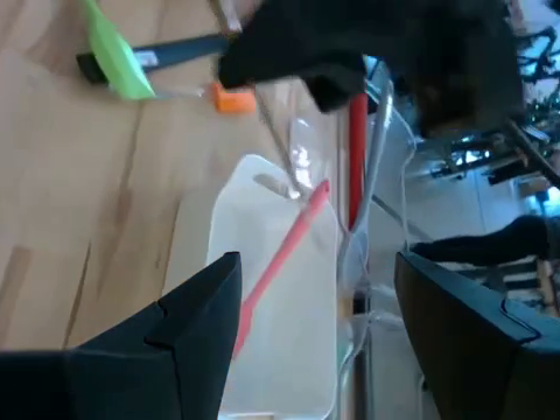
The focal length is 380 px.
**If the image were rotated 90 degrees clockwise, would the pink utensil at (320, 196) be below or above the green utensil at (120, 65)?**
below

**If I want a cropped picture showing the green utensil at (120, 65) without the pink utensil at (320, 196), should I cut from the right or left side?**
right

